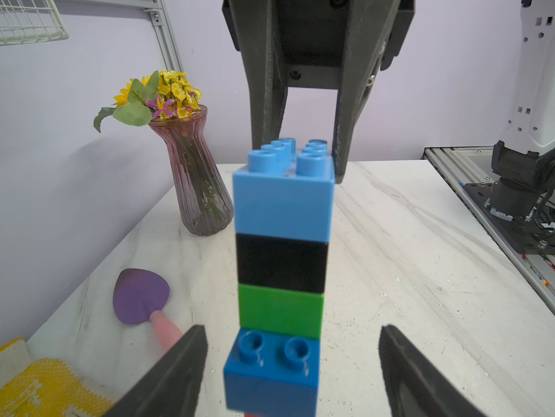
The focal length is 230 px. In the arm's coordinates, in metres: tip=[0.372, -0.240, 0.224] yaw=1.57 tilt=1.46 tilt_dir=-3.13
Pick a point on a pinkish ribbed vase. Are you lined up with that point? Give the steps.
Pinkish ribbed vase: pixel (200, 181)
Spot straight below the gripper: (297, 337)
Offset right in the image ≈ -0.188 m
Offset up in the image ≈ 0.328 m
Image right, in the arm's axes = (cos(yaw), sin(yaw)) = (cos(1.57), sin(1.57)) = (0.001, 1.000)
Image up, in the arm's axes = (-sin(yaw), cos(yaw)) = (-1.000, 0.001)
Move = offset right × image right + offset up × image up = -0.188 × (0.001, 1.000) + 0.328 × (-1.000, 0.001) = (-0.328, -0.188) m
Goal = tip + move = (0.372, -0.240) + (-0.328, -0.188) = (0.044, -0.428) m
Distance to move = √((-0.328)² + (-0.188)²) = 0.378 m
Lined up (within 0.02 m)? 0.378 ≥ 0.02, so no
